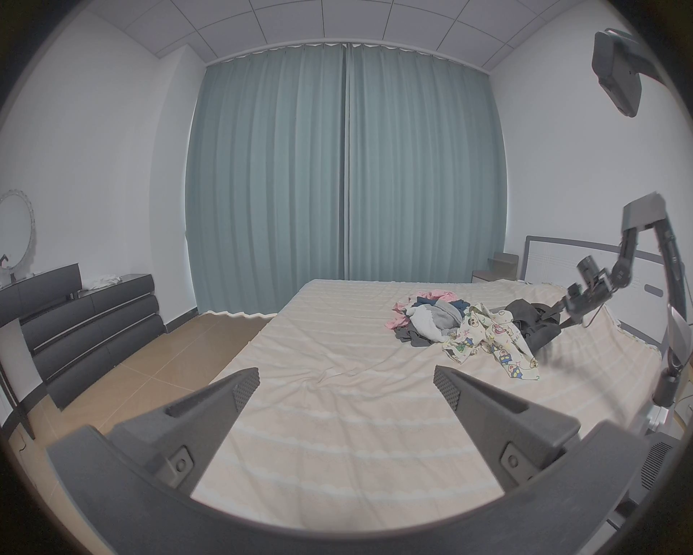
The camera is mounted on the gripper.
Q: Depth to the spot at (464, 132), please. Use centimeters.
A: It's about 136.7 cm away.
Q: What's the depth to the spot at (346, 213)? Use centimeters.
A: 152.6 cm.
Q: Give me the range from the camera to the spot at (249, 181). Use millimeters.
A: Close to 1463 mm.
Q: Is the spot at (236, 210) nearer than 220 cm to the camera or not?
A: Yes.
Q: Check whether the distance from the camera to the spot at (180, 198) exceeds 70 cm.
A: Yes.
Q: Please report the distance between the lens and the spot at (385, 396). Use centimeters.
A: Roughly 38.8 cm.
